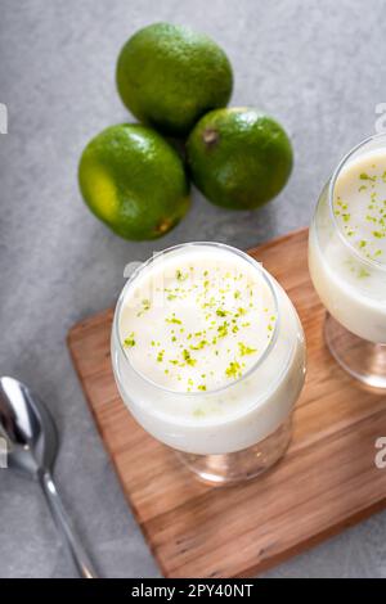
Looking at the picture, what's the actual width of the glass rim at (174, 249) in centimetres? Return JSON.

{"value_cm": 7.0}

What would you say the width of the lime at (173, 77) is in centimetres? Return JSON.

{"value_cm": 5.1}

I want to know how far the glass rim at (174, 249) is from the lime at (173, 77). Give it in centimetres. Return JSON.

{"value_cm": 11.4}

